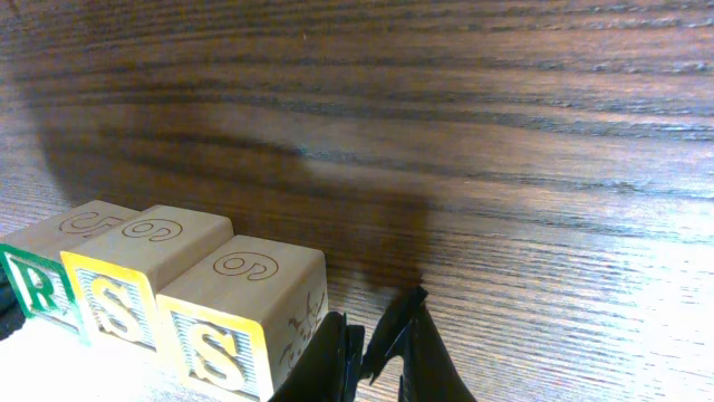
Q1. Depth reading at the surface at (421, 56) in inches? Round it.
A1. 3in

Q2. Order the surface at (235, 307) and the surface at (56, 170) by distance to the camera: which is closest?
A2. the surface at (235, 307)

Q3. Find the distance between the surface at (186, 27) and the camera. Answer in inches. Round it.
A3. 4in

Q4. If I'm looking through this camera, how far away is the surface at (126, 354) in inches? Round it.
A4. 4in

Q5. What's the z-distance of the surface at (617, 363) from the camera in inches? Round it.
A5. 3in

Q6. The surface at (437, 144) is how far from the camera in inches? Round it.
A6. 3in

